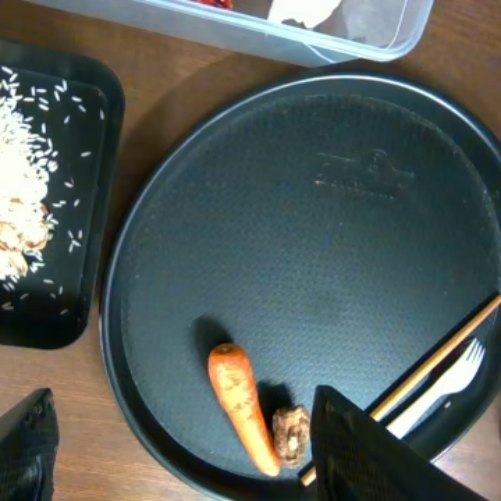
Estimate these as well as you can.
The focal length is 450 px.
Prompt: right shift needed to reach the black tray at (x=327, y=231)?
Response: yes

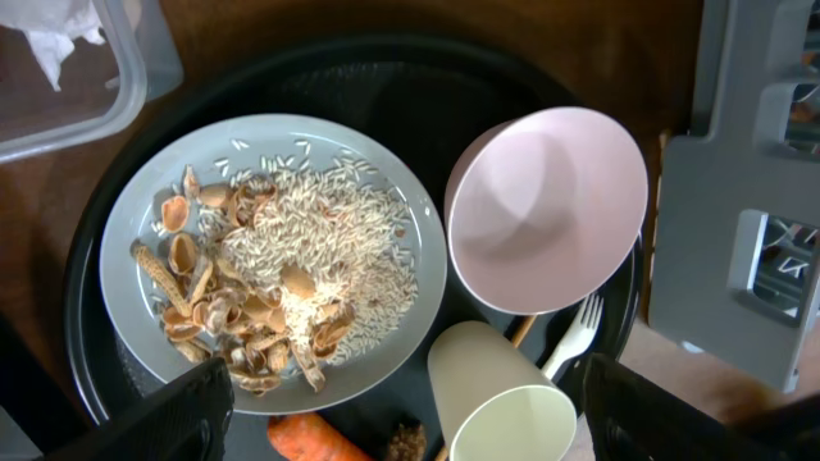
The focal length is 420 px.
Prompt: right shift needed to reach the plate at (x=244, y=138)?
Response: no

